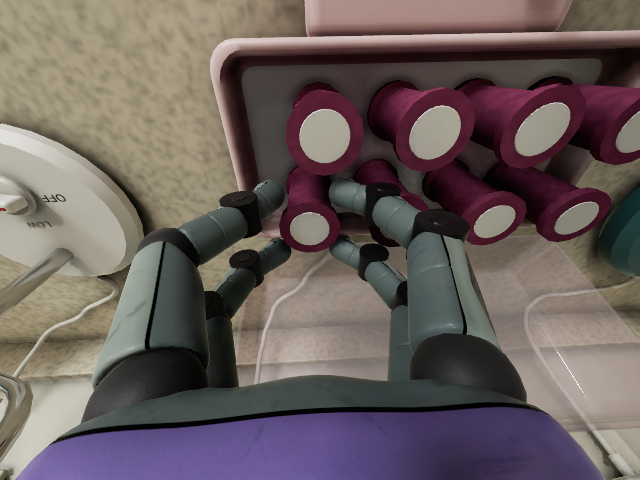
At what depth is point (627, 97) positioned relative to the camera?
100mm

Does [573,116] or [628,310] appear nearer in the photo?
[573,116]

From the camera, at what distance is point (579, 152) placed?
15.9cm

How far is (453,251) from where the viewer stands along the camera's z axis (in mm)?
68

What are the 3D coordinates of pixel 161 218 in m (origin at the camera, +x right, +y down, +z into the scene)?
(-0.151, -0.021, 0.221)

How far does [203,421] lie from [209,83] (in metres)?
0.194

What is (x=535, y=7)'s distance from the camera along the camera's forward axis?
118 millimetres

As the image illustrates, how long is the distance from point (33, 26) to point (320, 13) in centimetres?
17.4

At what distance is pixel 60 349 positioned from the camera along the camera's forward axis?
1.050 feet

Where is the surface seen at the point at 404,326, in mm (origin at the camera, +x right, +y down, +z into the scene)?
(33, 33, 89)

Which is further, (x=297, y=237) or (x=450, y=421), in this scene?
(x=297, y=237)

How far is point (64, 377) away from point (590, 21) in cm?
61.2

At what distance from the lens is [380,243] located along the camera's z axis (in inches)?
5.40

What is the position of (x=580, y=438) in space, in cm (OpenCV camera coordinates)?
(26.7, 20.3, 23.7)

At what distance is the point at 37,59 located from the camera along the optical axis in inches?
5.81

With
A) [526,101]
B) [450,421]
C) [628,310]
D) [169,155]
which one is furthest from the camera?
[628,310]

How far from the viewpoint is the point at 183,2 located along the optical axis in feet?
0.445

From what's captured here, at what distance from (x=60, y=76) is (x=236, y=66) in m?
0.128

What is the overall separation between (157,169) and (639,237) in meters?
0.451

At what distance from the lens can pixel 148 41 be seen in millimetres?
145

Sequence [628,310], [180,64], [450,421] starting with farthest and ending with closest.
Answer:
[628,310]
[180,64]
[450,421]

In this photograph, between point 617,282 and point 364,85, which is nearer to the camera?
point 364,85

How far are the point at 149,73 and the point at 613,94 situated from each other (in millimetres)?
259
